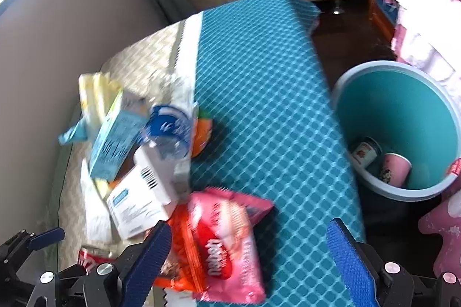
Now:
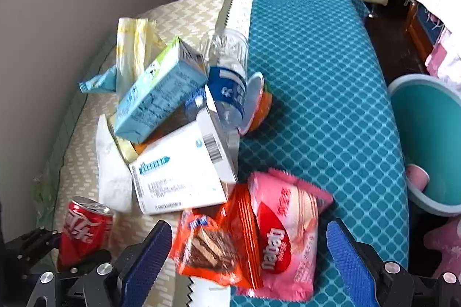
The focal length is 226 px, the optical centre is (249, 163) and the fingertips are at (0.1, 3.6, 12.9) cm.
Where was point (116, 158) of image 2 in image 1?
[95, 196]
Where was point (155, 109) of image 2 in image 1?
[114, 151]
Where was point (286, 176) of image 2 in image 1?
[223, 191]
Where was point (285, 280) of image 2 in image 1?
[235, 284]
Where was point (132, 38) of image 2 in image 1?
[92, 91]
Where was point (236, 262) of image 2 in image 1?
[180, 270]
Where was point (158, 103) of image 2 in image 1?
[115, 146]
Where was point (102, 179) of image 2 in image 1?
[88, 215]
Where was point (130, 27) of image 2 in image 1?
[89, 82]
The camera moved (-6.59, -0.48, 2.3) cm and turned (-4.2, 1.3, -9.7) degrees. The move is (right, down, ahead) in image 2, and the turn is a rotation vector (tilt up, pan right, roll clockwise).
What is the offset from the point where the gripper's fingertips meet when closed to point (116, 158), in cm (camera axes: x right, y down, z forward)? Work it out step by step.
Same point in image 1: (95, 196)
Lens distortion: too large to triangulate
Depth by eye ≈ 23.9 cm
Right of the camera ≈ -16.1 cm
Down from the camera ≈ -0.6 cm
From the fingertips = (right, down, depth) - fingertips = (-16.1, -0.6, 23.9) - (0.1, 3.6, 12.9) = (-16.2, -4.2, 11.0) cm
Between the fingers? no
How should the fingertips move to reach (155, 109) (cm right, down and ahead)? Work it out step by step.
Same point in image 1: (114, 151)
Lens distortion: too large to triangulate
Depth by eye ≈ 20.7 cm
Right of the camera ≈ -9.4 cm
Down from the camera ≈ -5.4 cm
From the fingertips = (right, down, depth) - fingertips = (-9.4, -5.4, 20.7) - (0.1, 3.6, 12.9) = (-9.5, -9.0, 7.8) cm
Between the fingers? no
